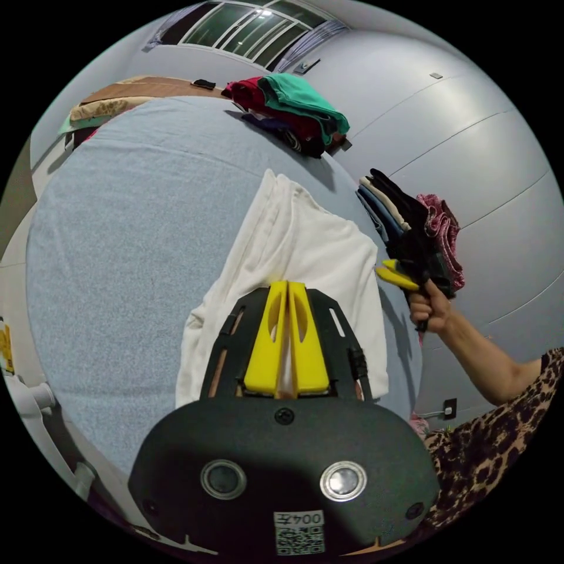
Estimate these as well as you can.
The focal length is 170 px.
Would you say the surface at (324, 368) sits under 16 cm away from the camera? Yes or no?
Yes.
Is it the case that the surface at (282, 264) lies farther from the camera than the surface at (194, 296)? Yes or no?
Yes.
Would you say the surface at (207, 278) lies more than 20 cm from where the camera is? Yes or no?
No.
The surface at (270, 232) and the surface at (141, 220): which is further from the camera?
The surface at (270, 232).
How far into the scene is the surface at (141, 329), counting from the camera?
8.8 cm.
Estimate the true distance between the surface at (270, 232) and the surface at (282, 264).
4.2 cm.
